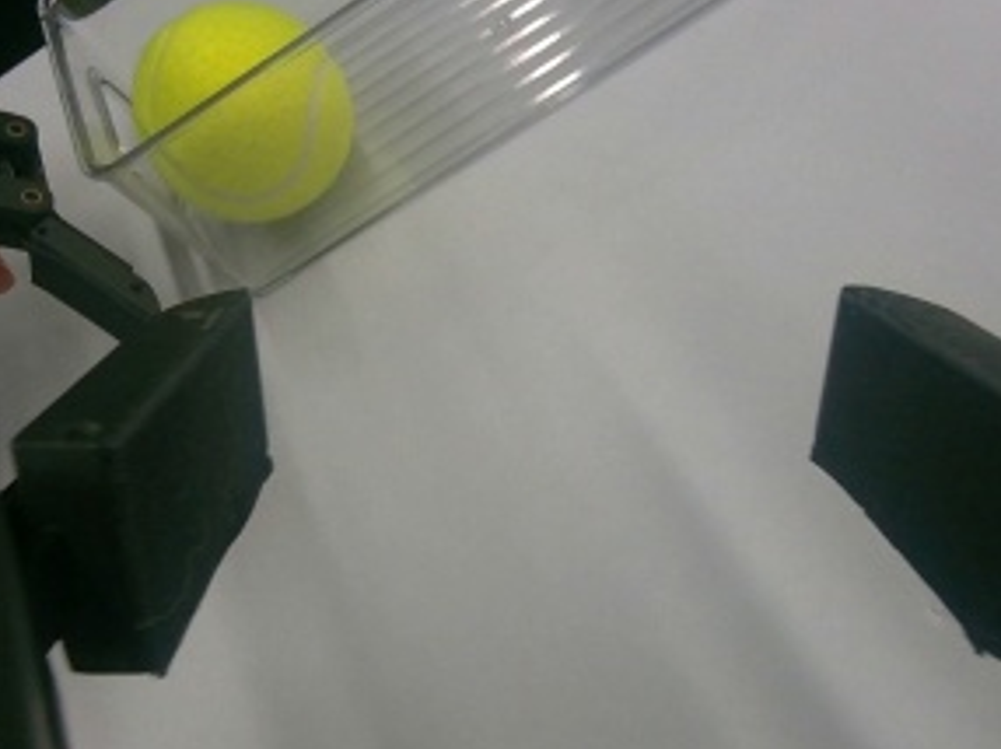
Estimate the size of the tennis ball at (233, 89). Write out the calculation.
True span ~ 6.6 cm
Opposite edges: (193, 9), (295, 212)
Apparent span = sqrt((295 - 193)**2 + (212 - 9)**2) = 227 px
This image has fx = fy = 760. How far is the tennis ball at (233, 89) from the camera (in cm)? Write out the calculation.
Depth = focal length * true span / apparent span = 760 * 6.6 / 227 = 22.1 cm
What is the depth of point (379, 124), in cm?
27.5
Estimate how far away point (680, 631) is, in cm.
17.7
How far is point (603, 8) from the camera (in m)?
0.266
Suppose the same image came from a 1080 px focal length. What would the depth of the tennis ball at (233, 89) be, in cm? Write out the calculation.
Depth = focal length * true span / apparent span = 1080 * 6.6 / 227 = 31.4 cm
